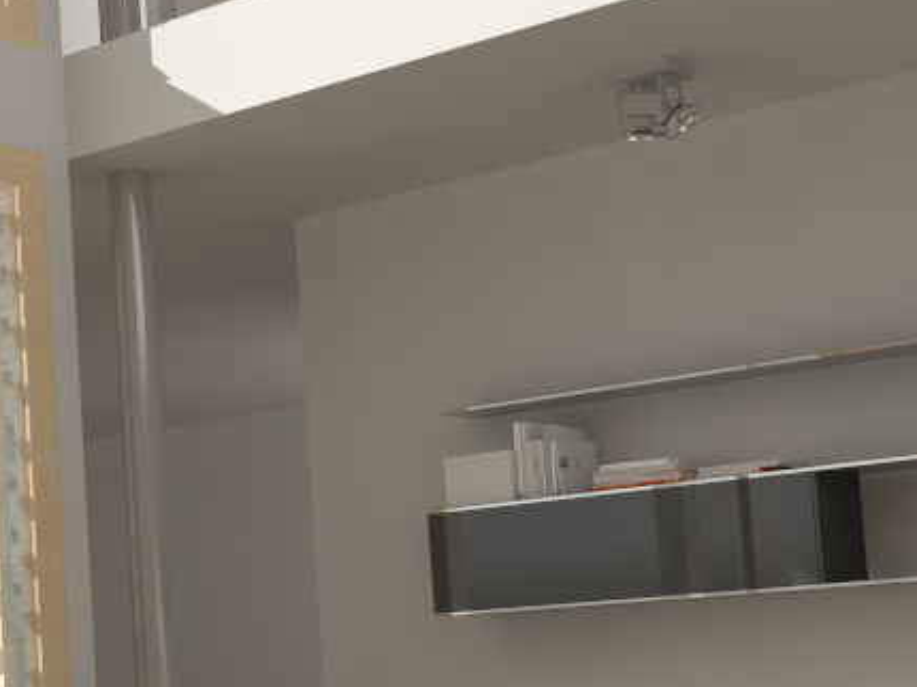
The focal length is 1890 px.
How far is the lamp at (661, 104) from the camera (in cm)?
482.3
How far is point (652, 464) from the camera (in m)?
5.26
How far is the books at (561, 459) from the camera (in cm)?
544.5
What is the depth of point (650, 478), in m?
5.25
